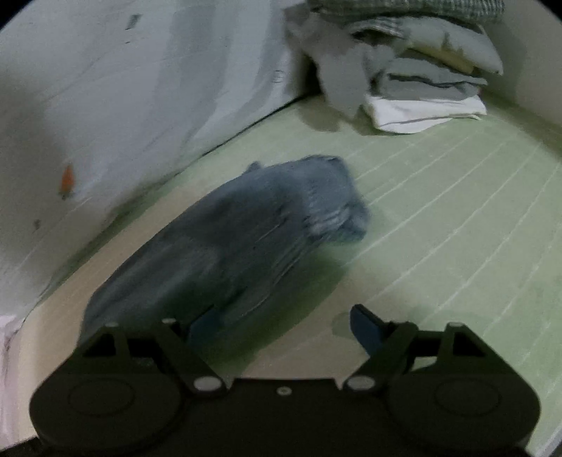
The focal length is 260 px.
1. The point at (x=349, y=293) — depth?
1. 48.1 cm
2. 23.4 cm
2. 23.4 cm
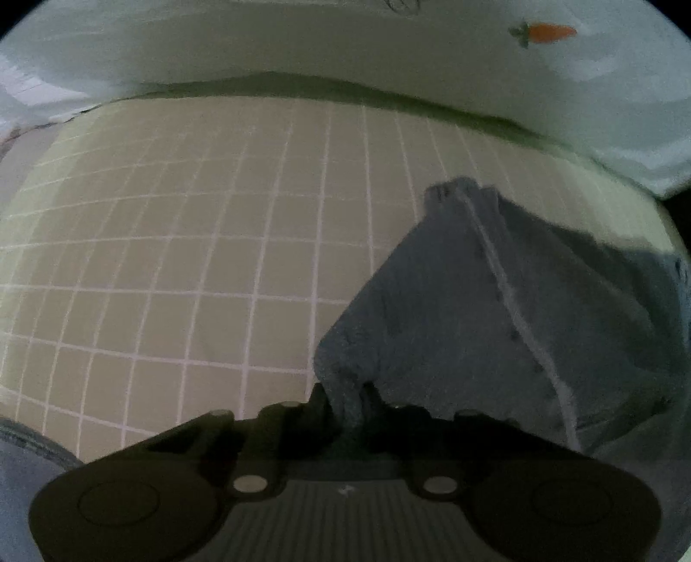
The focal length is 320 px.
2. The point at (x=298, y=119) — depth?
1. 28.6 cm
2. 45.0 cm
1. 28.6 cm
